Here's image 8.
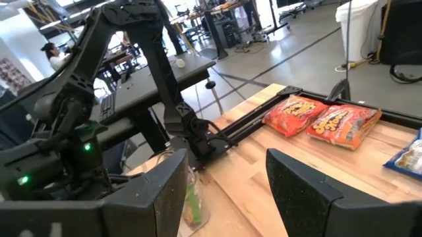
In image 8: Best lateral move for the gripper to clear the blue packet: left.
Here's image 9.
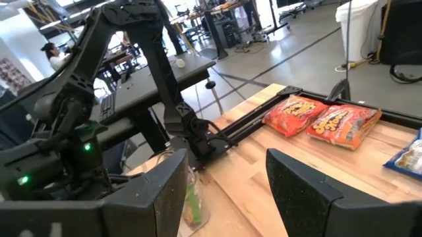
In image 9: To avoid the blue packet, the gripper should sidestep left.
